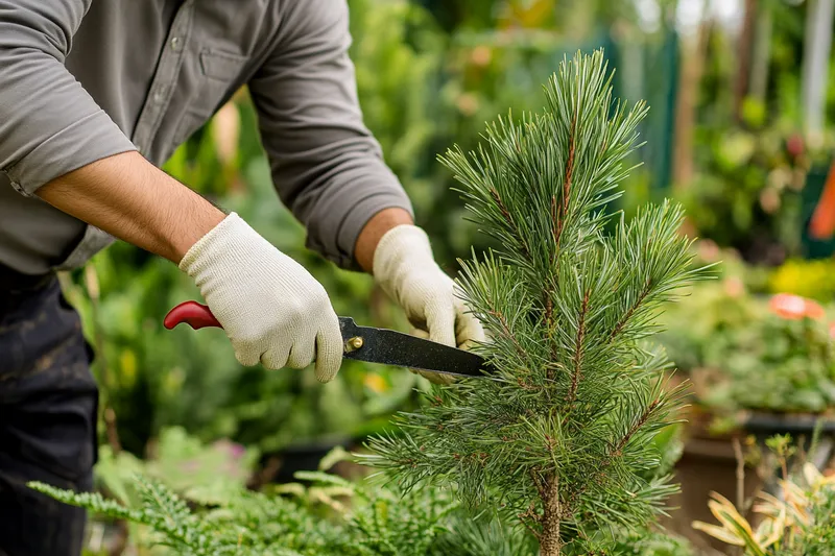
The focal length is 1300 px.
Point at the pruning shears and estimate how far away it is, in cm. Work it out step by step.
Position in the image: (366, 345)
Edge pixels: (172, 311), (492, 370)
Size in the image = √((492 - 172)² + (370 - 311)²) = 325 px
Physical size ≈ 30.0 cm
Depth = focal length · physical size / size in the image = 1300 · 30.0 / 325 = 120.0 cm
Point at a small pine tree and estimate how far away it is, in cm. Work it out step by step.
Position in the image: (559, 327)
Edge pixels: (543, 552), (580, 55)
Size in the image = √((580 - 543)² + (552 - 55)²) = 498 px
Physical size ≈ 43.3 cm
Depth = focal length · physical size / size in the image = 1300 · 43.3 / 498 = 113.0 cm
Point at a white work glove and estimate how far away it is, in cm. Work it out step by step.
Position in the image: (265, 300)
Edge pixels: (203, 238), (336, 371)
Size in the image = √((336 - 203)² + (371 - 238)²) = 188 px
Physical size ≈ 17.2 cm
Depth = focal length · physical size / size in the image = 1300 · 17.2 / 188 = 118.9 cm
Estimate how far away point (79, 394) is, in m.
1.53
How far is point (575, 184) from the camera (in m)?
1.11
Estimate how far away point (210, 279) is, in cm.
118.2
